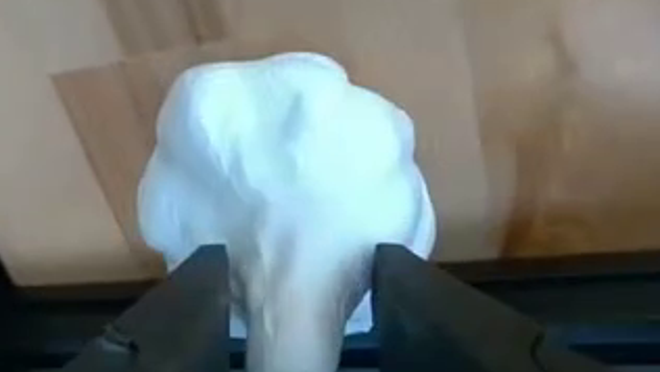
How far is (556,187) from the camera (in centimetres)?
14.3

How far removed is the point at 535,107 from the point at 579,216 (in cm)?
2.7

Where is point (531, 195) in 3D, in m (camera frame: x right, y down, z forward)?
(0.041, 0.002, 0.145)

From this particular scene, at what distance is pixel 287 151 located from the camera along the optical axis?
0.350 feet

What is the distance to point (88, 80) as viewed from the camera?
0.476 ft

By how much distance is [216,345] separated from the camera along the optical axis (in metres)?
0.082

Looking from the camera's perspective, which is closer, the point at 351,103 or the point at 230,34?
the point at 351,103

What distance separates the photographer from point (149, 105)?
146 millimetres

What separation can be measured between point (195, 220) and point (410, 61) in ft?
0.170

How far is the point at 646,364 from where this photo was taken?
0.462 ft

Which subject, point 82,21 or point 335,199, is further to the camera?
point 82,21

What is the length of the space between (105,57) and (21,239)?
66 mm

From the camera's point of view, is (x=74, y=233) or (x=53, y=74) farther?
(x=74, y=233)

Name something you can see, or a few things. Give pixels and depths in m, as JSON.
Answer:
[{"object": "garlic bulb", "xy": [287, 212], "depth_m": 0.104}]

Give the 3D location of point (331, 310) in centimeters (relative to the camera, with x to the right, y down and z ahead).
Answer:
(0.0, 1.9, 10.3)

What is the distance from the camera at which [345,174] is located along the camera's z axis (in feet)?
0.351

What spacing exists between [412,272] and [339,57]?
0.053 m

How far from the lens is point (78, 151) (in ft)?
0.516
